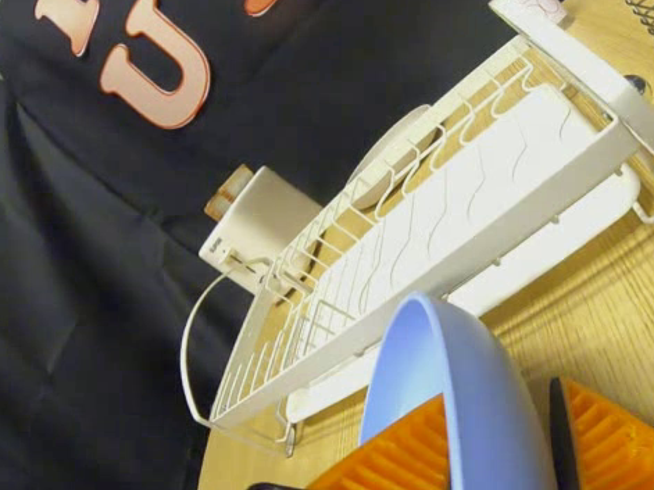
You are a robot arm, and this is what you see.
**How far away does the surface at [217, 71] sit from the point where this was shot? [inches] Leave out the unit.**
34.3

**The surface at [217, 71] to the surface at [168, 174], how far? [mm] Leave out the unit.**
335

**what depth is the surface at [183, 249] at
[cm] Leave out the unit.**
111.7

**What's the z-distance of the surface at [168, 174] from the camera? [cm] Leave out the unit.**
108.6

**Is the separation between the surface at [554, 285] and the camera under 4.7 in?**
nope

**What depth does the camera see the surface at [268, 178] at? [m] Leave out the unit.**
0.758

